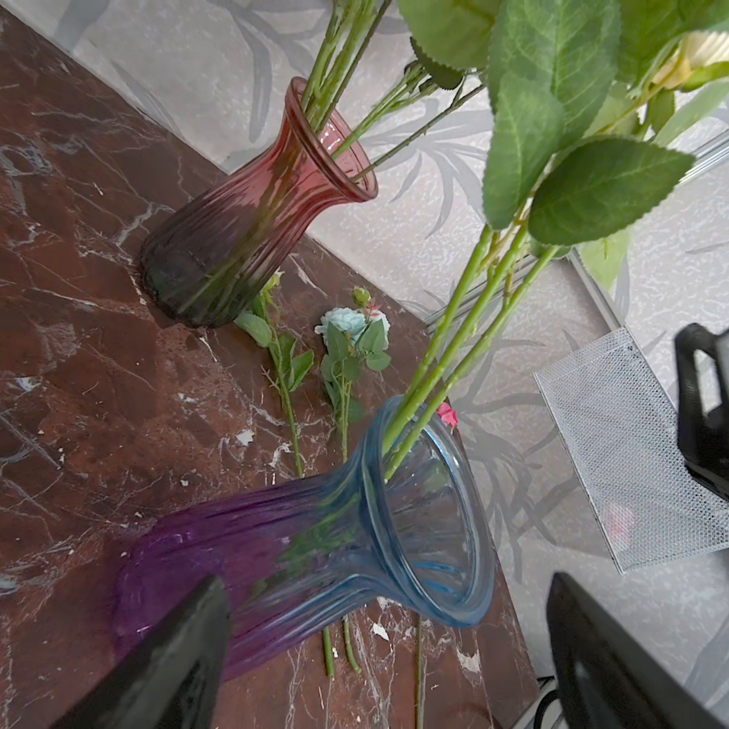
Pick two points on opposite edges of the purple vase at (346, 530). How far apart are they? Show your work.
Actual size ≈ 22.4 cm
Edge pixels: (117, 582), (479, 501)
Size in the image = √((479 - 117)² + (582 - 501)²) = 371 px
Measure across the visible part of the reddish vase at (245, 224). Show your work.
Actual size ≈ 22.8 cm
Edge pixels: (161, 307), (347, 125)
Size in the image = √((347 - 161)² + (307 - 125)²) = 260 px
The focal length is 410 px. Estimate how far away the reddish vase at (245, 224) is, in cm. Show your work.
Distance = focal length · actual size / size in the image = 410 · 22.8 / 260 = 36.0 cm
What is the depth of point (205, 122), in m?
0.553
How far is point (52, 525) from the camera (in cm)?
25.2
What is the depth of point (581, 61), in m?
0.129
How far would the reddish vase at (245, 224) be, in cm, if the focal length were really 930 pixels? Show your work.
Distance = focal length · actual size / size in the image = 930 · 22.8 / 260 = 81.6 cm
